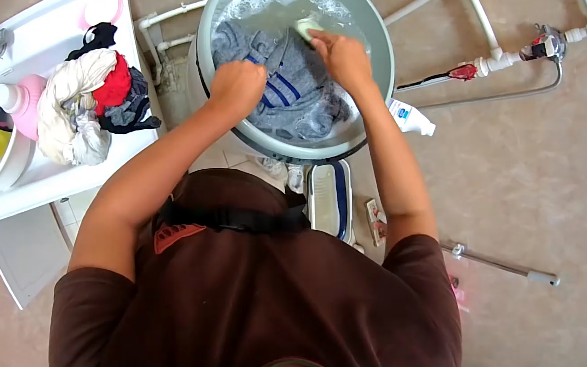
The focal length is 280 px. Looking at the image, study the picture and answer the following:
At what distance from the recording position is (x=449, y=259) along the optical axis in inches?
37.54

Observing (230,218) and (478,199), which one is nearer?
(230,218)

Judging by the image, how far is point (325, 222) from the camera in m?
1.665

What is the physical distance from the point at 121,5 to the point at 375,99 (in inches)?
23.38

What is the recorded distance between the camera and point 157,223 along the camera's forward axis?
394 mm

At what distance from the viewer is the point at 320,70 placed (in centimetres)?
50.8

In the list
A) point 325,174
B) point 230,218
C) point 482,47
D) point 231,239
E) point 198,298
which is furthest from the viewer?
point 325,174

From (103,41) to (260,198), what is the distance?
1.593ft

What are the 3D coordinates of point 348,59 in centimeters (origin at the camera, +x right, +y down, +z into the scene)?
(9.0, -19.0, 39.7)

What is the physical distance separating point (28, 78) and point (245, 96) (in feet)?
1.893

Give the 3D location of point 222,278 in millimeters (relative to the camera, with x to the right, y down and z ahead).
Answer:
(-71, 100, 270)

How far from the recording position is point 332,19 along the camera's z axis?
551mm

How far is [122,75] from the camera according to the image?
17.68 inches

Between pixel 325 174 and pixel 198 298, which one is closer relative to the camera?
pixel 198 298

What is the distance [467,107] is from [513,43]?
0.847ft

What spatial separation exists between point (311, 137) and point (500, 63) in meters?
0.529

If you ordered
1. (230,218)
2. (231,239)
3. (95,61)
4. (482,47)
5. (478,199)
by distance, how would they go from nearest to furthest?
(231,239) → (230,218) → (95,61) → (482,47) → (478,199)

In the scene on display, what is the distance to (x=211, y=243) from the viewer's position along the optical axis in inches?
11.85

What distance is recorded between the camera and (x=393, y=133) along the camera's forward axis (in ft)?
1.283

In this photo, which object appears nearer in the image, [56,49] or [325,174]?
[56,49]

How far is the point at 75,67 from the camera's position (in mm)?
377

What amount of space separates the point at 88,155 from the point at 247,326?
456 mm

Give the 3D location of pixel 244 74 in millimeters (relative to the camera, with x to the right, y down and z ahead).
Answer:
(-71, -161, 382)
